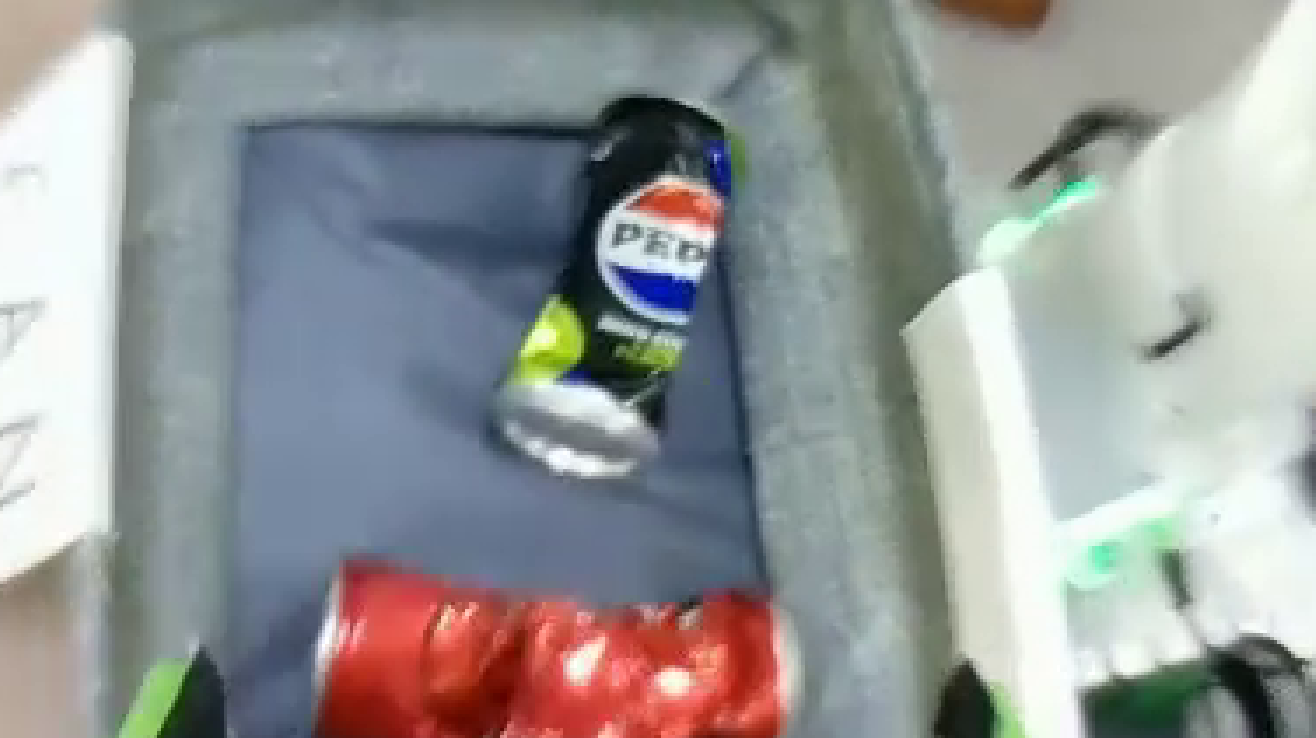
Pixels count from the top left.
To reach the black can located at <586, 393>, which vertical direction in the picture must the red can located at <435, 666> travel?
up
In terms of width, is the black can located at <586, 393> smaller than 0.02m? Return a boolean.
false
